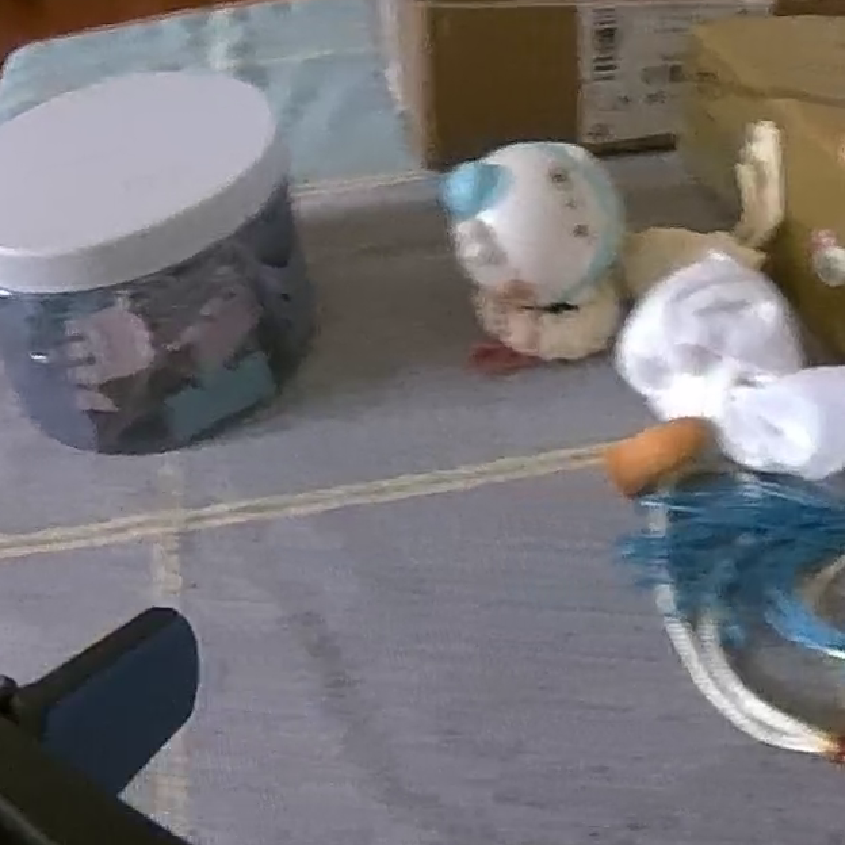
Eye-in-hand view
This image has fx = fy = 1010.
| distance from camera to the small doll seen at (535, 213) | 26.0 centimeters |
| width (the small doll seen at (535, 213)) | 4.5 centimeters |
| the white-lidded jar seen at (121, 225) depth value | 22.5 centimeters |
